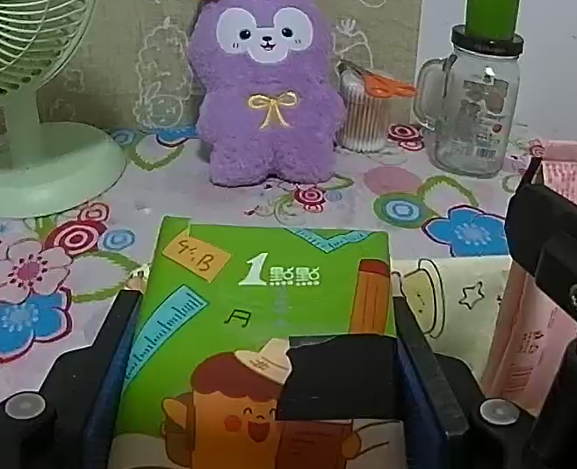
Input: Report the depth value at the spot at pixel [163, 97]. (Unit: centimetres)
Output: 57.9 cm
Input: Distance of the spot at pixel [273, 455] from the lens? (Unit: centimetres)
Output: 8.5 cm
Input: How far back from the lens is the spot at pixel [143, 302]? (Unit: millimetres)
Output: 103 mm
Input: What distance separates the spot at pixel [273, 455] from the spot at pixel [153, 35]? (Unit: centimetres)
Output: 53.5 cm
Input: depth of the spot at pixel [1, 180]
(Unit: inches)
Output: 17.4 in
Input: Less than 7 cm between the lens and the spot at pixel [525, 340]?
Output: No
